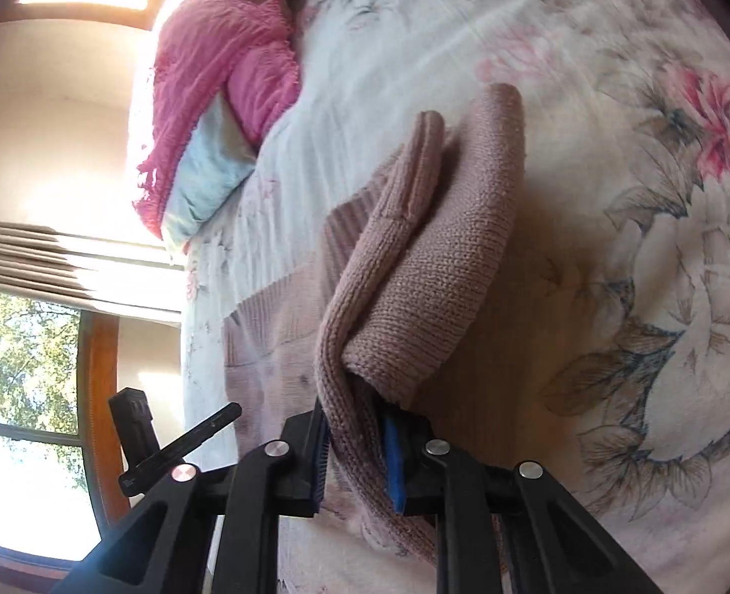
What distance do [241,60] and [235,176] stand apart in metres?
0.23

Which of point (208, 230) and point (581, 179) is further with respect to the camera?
point (208, 230)

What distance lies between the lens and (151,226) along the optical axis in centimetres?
72.1

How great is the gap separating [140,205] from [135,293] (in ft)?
1.89

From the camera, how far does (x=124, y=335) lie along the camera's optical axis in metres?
1.03

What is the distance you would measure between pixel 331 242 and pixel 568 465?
21.0cm

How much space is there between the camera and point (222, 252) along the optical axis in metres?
0.56

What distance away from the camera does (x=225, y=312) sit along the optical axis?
0.52 m

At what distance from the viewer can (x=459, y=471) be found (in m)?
0.07

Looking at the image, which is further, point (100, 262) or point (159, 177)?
point (100, 262)

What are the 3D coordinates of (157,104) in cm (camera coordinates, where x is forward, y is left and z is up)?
(47.9, 46.2, 44.5)

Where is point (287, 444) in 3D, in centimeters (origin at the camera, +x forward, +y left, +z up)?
(7.7, 2.2, -4.1)

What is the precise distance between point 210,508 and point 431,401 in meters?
0.15

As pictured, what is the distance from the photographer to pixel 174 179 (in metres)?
0.60

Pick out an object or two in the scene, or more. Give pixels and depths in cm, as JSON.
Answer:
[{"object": "bed", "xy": [355, 94], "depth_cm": 27.3}]

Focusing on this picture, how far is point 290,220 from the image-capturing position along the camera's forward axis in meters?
0.36

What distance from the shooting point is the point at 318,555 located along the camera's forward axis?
242 mm

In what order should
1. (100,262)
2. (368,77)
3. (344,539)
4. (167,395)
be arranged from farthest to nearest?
1. (167,395)
2. (100,262)
3. (368,77)
4. (344,539)
